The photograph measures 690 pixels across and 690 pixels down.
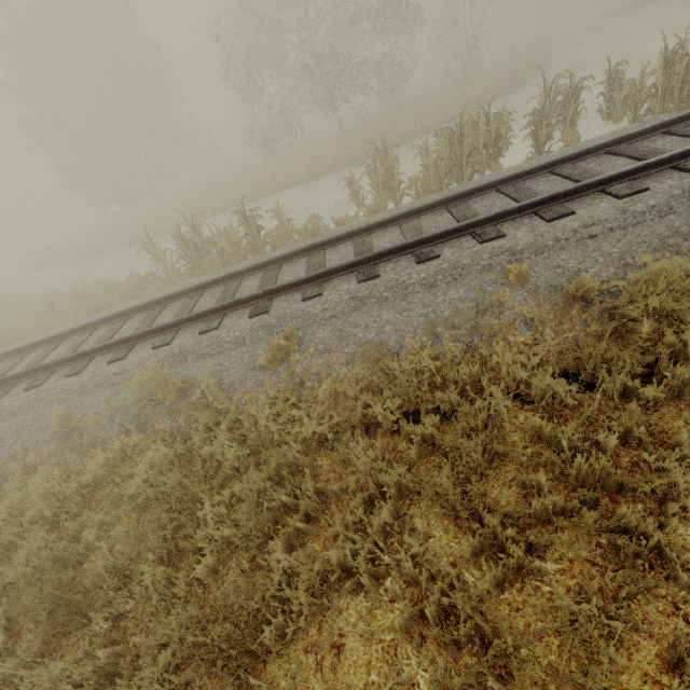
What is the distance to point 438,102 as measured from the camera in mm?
22188

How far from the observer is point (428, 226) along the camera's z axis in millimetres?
6539

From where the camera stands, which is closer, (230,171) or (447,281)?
(447,281)

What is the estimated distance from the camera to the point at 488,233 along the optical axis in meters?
5.40

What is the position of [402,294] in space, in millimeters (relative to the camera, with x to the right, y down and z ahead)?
(869, -756, 5199)

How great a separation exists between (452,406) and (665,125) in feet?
22.4

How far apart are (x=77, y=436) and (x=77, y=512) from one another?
3.67ft

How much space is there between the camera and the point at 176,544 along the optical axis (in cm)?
382

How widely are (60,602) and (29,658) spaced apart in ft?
1.89

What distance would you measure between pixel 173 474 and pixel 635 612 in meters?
4.05

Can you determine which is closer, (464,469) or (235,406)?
(464,469)

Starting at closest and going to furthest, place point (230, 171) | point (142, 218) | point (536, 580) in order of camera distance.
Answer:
point (536, 580)
point (142, 218)
point (230, 171)

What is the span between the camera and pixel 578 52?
22781 mm

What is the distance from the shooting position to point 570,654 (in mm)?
2219

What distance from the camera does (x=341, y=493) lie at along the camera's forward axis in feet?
11.7

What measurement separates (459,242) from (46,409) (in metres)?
7.85

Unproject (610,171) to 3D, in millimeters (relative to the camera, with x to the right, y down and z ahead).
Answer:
(4453, -2900, 5781)

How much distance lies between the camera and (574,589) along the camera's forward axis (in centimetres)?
246

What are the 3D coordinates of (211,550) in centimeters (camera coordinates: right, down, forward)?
(-128, 197, 332)

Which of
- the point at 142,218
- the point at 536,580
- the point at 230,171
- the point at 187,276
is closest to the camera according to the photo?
the point at 536,580

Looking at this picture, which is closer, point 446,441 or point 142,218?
point 446,441

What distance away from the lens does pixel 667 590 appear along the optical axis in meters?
2.27
